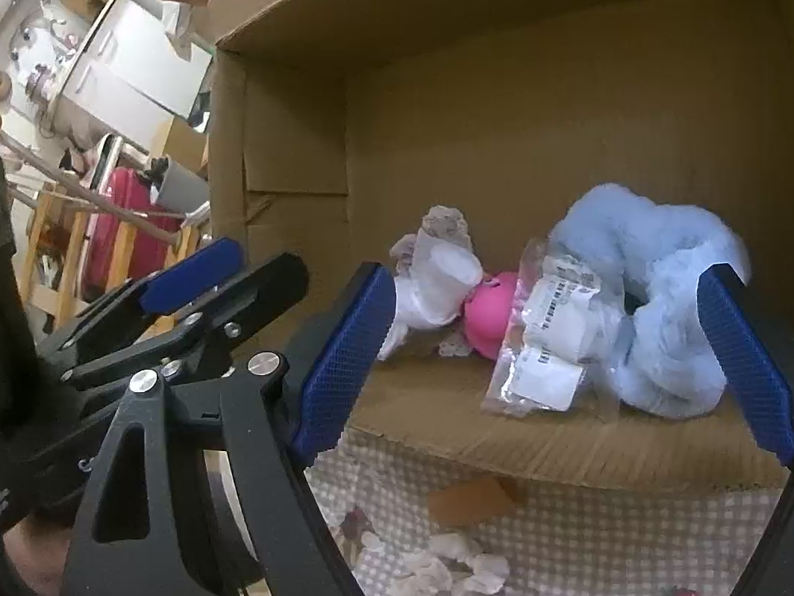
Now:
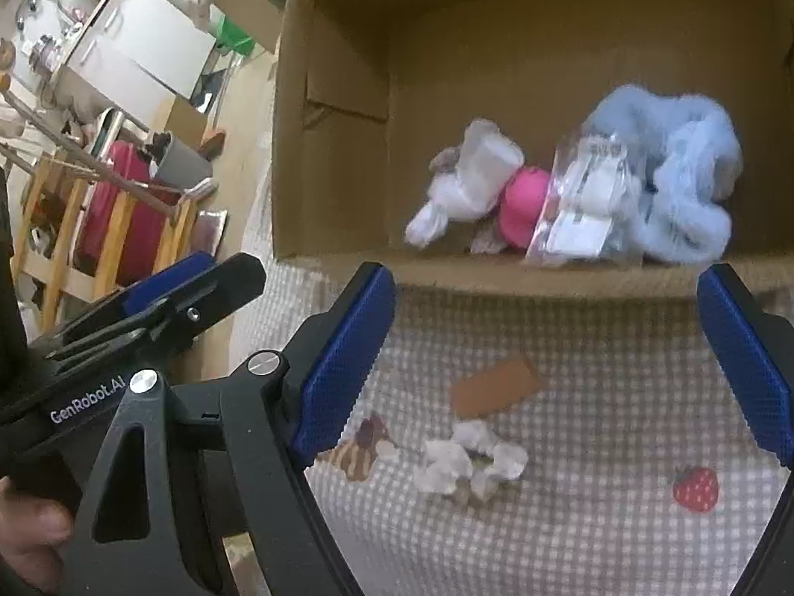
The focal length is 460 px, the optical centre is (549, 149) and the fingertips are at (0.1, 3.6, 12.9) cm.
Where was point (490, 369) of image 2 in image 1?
[467, 481]
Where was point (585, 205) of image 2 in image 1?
[552, 345]
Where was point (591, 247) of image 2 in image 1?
[559, 398]
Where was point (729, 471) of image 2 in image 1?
[716, 594]
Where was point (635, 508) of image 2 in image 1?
out of view
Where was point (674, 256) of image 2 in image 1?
[657, 409]
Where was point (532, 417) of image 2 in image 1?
[512, 531]
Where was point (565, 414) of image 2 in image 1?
[546, 531]
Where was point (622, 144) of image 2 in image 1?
[595, 274]
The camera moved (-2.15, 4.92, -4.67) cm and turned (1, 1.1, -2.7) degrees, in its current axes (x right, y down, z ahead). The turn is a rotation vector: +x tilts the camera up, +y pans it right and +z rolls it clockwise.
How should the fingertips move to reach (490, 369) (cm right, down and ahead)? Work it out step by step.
Same point in image 1: (467, 481)
Lens distortion: too large to triangulate
Depth by eye: about 22.6 cm
Right of the camera: about -3.2 cm
Down from the camera: about 11.8 cm
From the fingertips = (right, down, depth) - fingertips = (-3.2, 11.8, 22.6) - (0.1, 3.6, 12.9) = (-3.3, 8.2, 9.7) cm
Between the fingers? no
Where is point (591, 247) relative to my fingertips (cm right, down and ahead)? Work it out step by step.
Same point in image 1: (559, 398)
Lens distortion: too large to triangulate
Depth by eye: about 19.2 cm
Right of the camera = (x - centre x) * depth / focal length = (591 - 549) * 19.2 / 460 = 1.8 cm
Down from the camera = (y - centre y) * depth / focal length = (247 - 149) * 19.2 / 460 = 4.1 cm
From the fingertips = (right, down, depth) - fingertips = (1.8, 4.1, 19.2) - (0.1, 3.6, 12.9) = (1.7, 0.5, 6.3) cm
Between the fingers? no
